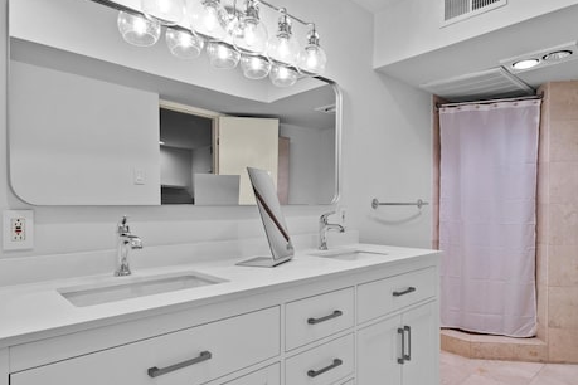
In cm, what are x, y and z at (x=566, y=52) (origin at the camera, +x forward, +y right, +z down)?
(222, 159, -80)

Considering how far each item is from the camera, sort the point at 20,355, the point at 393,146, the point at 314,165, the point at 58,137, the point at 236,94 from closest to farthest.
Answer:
the point at 20,355
the point at 58,137
the point at 236,94
the point at 314,165
the point at 393,146

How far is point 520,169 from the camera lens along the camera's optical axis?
290 cm

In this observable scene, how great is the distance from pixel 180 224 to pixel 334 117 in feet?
3.71

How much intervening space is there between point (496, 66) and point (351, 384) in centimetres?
215

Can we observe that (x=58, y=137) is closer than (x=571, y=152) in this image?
Yes

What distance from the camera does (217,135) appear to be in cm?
176

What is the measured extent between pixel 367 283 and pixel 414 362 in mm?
570

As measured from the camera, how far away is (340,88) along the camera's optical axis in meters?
2.34

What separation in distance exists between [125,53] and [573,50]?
2.35 meters

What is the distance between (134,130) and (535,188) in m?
2.80

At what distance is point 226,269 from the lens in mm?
1465

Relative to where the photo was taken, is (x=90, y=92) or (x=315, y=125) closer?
(x=90, y=92)

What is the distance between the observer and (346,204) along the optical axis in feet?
7.73

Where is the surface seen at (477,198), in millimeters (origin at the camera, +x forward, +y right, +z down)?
(3051, 1492, 46)

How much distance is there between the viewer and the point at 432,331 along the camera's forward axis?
194 cm

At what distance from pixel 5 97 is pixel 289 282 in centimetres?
106

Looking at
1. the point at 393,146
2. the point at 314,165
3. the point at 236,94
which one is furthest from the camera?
the point at 393,146

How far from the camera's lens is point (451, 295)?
10.2 ft

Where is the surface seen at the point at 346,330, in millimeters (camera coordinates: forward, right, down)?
(1471, 221, 525)

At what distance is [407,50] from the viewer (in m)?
2.41

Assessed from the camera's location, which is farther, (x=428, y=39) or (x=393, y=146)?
(x=393, y=146)

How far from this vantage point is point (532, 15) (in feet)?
6.10
